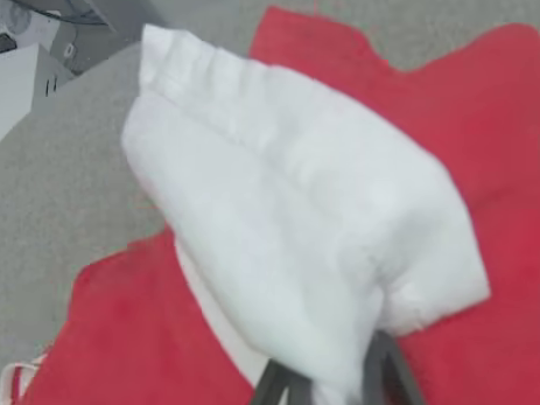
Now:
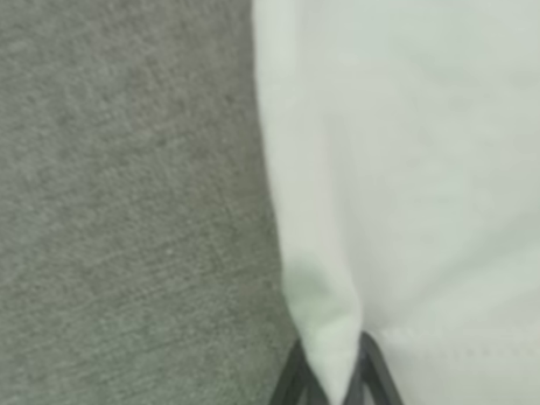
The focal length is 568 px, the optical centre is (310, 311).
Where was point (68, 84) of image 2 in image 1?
out of view
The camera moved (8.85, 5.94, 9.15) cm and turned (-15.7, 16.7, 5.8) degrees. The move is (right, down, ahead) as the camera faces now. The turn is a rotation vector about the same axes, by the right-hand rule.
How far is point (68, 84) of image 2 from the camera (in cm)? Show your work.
Match in image 1: out of view, so can't triangulate
Estimated depth ≈ 9.4 cm
